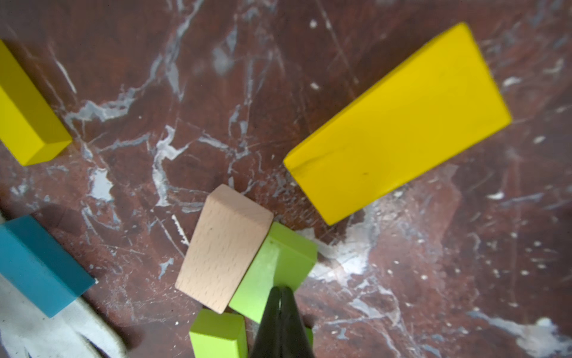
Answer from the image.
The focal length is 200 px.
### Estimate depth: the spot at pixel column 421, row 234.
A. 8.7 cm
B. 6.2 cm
A

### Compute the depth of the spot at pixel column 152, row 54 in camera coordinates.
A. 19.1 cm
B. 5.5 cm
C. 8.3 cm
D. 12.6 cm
C

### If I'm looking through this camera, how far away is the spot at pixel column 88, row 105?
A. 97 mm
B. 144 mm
A

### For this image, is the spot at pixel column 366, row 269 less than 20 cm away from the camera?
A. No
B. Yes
B

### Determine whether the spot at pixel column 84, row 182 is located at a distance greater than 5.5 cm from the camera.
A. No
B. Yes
B

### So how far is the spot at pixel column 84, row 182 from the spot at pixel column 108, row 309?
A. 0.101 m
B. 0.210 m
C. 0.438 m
A

